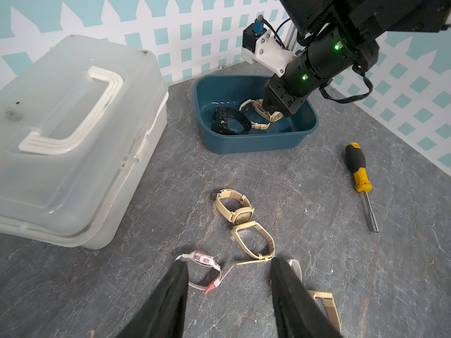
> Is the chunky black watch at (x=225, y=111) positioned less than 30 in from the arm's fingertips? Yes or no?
Yes
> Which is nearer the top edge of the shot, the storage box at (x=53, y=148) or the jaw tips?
The storage box at (x=53, y=148) is nearer the top of the shot than the jaw tips.
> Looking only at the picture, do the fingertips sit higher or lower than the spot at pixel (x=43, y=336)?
The fingertips are higher in the picture.
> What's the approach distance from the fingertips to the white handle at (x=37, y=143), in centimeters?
11.5 cm forward.
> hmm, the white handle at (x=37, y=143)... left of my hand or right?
I'd say left.
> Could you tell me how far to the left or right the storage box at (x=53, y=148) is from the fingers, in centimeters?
17.3 cm left, roughly.
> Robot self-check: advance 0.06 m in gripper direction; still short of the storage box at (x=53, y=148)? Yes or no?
Yes
